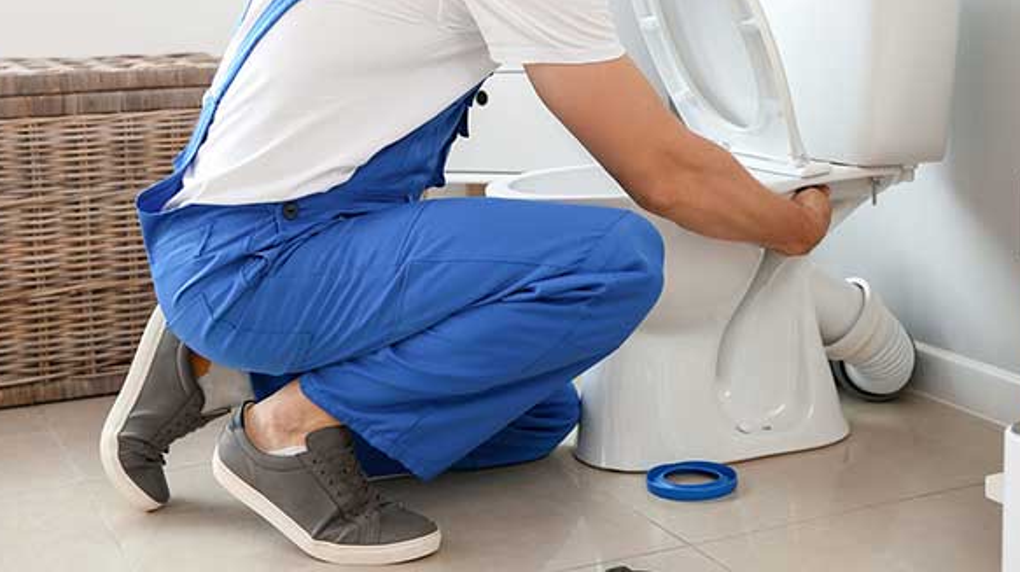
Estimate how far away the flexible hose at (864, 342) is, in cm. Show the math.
Edge pixels: (814, 272), (903, 388)
Real size ≈ 22.9 cm
Apparent size = sqrt((903 - 814)^2 + (388 - 272)^2) = 146 px
Focal length ≈ 1560 px
Depth = focal length * real size / apparent size = 1560 * 22.9 / 146 = 244.7 cm
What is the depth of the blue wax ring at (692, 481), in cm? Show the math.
Edge pixels: (645, 481), (738, 481)
Real size ≈ 12.6 cm
Apparent size = 738 - 645 = 93 px
Depth = focal length * real size / apparent size = 1560 * 12.6 / 93 = 211.4 cm
